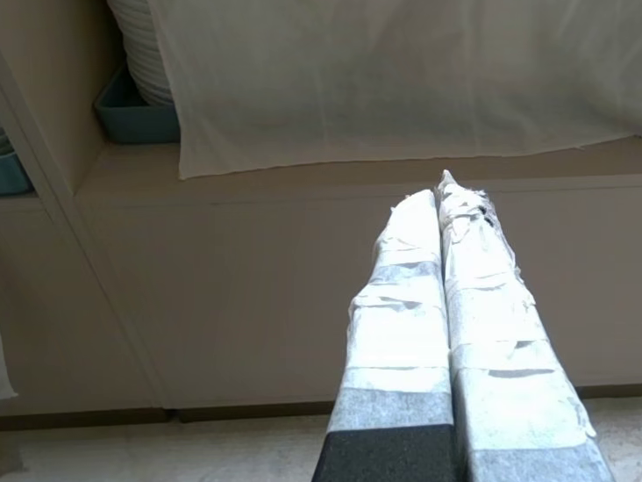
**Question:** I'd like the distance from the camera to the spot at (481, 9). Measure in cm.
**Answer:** 49 cm.

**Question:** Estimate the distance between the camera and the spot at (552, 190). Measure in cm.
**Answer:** 51 cm.

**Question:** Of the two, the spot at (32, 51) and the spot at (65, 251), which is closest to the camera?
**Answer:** The spot at (32, 51).

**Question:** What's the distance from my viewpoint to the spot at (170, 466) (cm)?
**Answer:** 77 cm.

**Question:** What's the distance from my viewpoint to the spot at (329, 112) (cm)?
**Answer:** 55 cm.

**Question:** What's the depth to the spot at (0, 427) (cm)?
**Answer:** 83 cm.

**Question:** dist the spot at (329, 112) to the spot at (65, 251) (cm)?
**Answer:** 30 cm.

